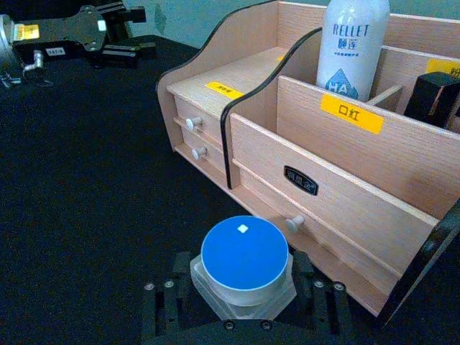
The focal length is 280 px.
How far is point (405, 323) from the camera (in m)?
0.18
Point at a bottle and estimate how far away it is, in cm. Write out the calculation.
Pixel: (355, 23)
Opposite edges: (322, 37), (379, 51)
Size in pixels = sqrt((379 - 322)^2 + (51 - 37)^2) = 59 px
Real size: about 4.2 cm
Distance = focal length * real size / size in pixels = 280 * 4.2 / 59 = 19.9 cm
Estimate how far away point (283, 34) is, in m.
0.36
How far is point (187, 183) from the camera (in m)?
0.31
